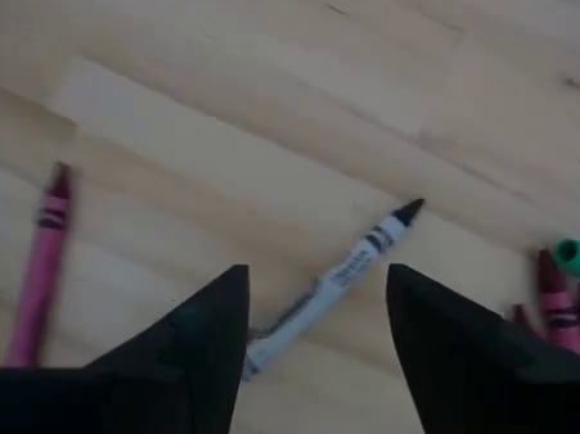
If a robot used the pale grey crayon seen at (332, 285)'s position as its estimate of where the pink crayon seen at (39, 271) is, which way would that estimate be off in the image, right or left?
right
If you removed whichever of the pale grey crayon seen at (332, 285) or the pink crayon seen at (39, 271) is further right in the image, which would remain?
the pink crayon
